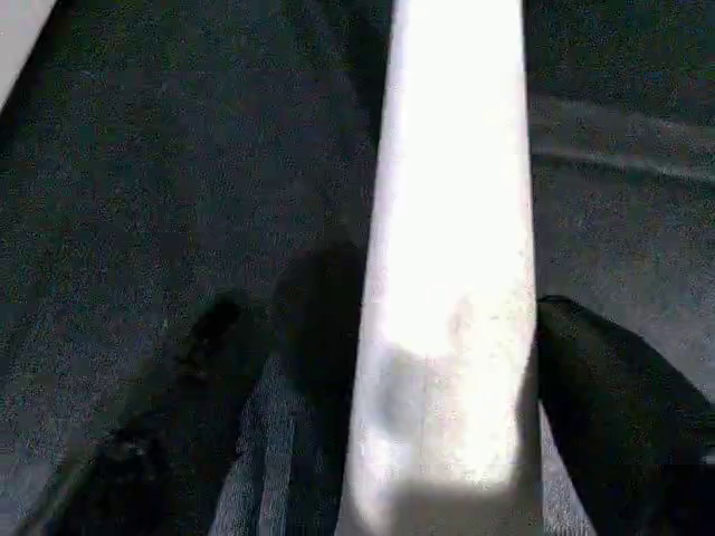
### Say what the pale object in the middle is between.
It is between the two dark fingers of the gripper.

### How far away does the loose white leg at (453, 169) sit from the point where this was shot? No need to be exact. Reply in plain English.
87 mm from the camera.

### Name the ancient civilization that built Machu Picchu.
The Inca

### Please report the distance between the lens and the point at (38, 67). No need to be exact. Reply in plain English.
It's about 173 mm away.

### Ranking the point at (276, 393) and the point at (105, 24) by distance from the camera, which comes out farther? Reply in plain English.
The point at (105, 24) is more distant.

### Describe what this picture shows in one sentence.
A long, bright white bar stands out against a dark, fabric-like surface, with dark gripper fingers on either side of its lower part.

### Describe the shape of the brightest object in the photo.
It is long, straight and narrow, like a bar.

